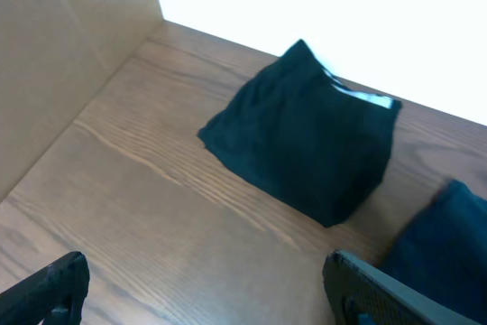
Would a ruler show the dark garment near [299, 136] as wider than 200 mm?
yep

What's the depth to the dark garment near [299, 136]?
approx. 503 mm

